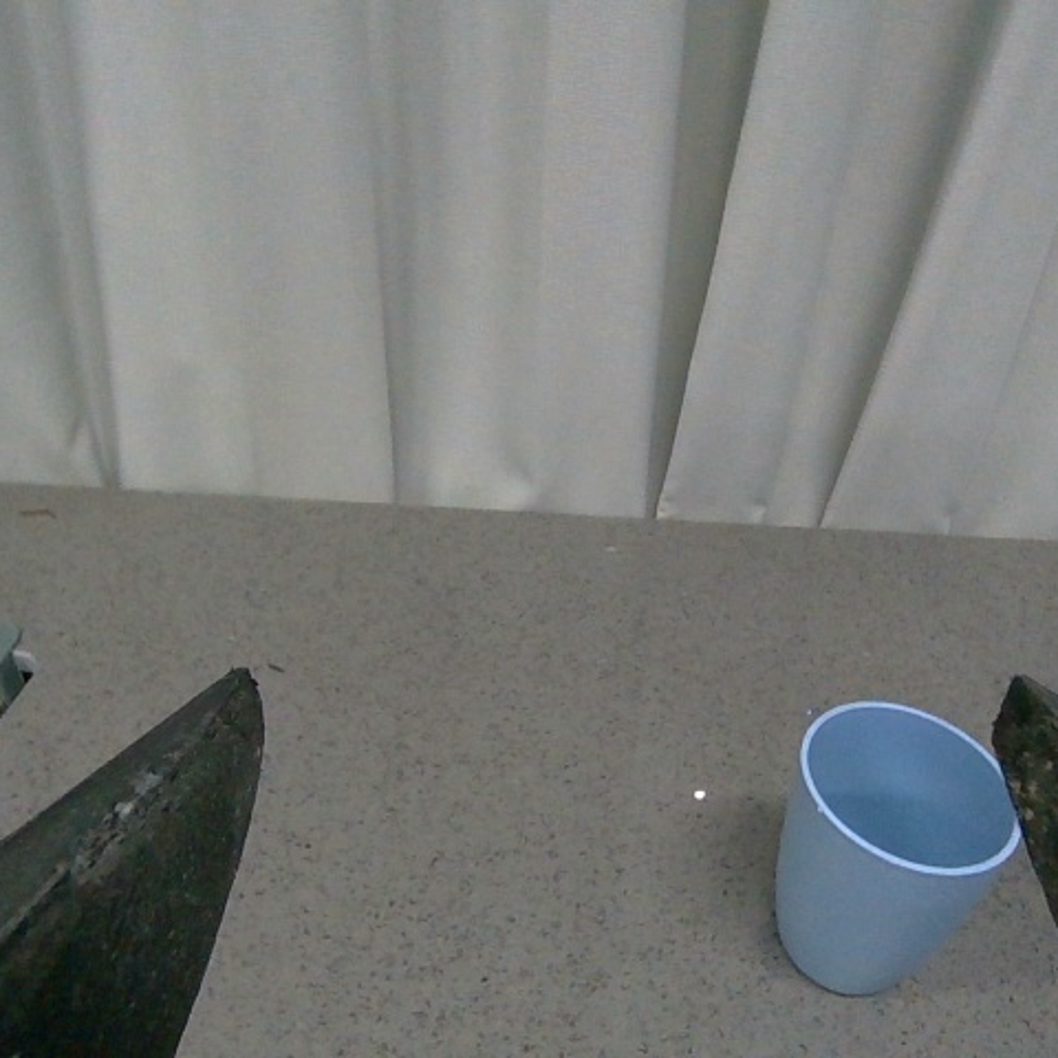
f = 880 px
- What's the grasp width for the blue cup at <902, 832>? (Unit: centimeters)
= 7.5
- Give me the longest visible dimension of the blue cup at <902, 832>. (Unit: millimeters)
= 115
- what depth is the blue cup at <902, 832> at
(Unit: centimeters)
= 37.6
